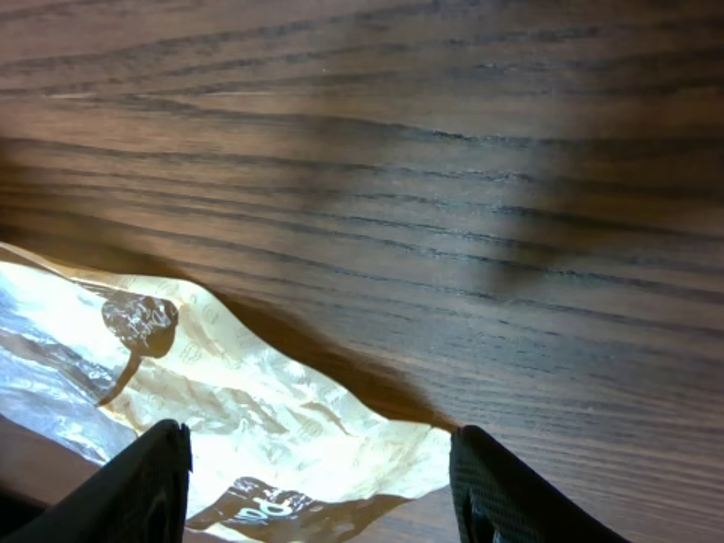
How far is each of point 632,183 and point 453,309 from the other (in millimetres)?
44

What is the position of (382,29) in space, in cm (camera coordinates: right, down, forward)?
(0.3, -3.7, 7.6)

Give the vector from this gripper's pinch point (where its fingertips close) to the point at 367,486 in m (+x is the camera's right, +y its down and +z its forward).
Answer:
(0.008, 0.032, 0.056)

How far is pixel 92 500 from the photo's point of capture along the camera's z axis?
6.2 cm

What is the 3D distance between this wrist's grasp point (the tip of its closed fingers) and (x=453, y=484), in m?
0.03

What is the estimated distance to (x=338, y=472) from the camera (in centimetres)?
14.9

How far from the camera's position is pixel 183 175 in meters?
0.11

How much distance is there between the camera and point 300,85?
0.279 ft

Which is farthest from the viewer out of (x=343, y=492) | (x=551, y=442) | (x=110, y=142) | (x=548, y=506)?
(x=343, y=492)

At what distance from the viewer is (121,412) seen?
0.15m

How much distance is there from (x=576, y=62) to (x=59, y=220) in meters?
0.13

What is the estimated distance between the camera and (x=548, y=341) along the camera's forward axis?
0.11 meters

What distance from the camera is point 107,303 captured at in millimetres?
125

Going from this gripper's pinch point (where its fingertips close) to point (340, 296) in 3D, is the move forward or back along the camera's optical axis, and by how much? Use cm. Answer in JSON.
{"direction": "forward", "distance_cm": 2.4}

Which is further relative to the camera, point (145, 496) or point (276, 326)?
point (276, 326)

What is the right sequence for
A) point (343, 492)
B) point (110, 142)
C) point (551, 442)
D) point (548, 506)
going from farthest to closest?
point (343, 492) → point (551, 442) → point (110, 142) → point (548, 506)

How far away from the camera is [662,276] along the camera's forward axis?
9.0 centimetres

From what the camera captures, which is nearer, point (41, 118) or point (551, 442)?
point (41, 118)

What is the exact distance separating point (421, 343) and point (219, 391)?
0.194ft

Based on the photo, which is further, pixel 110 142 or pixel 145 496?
pixel 110 142

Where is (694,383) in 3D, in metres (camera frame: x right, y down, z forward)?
(0.068, 0.023, 0.105)

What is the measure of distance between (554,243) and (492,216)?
1.2cm

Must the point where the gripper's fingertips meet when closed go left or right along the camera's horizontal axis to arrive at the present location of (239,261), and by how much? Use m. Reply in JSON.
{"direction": "left", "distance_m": 0.024}

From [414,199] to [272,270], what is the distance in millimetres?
43

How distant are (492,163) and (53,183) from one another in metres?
0.11

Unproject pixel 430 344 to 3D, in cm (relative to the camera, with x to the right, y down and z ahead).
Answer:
(1.6, 1.8, 12.1)

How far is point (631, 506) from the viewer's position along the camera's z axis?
141 millimetres
